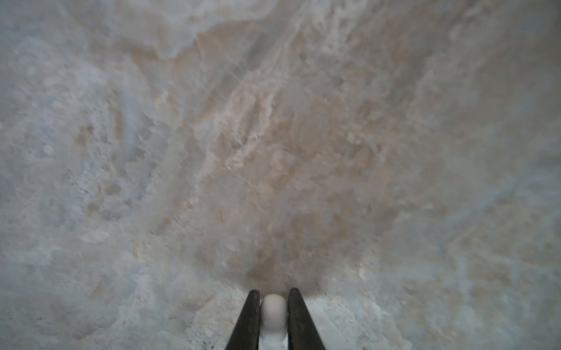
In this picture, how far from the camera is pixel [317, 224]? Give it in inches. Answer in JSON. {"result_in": 3.4}
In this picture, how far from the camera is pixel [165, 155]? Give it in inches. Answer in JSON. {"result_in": 3.4}
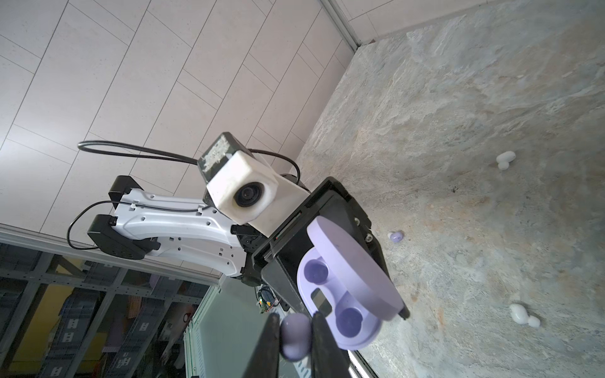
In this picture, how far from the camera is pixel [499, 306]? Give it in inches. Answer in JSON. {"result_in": 11.1}
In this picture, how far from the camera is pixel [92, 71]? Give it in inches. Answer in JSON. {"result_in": 21.2}
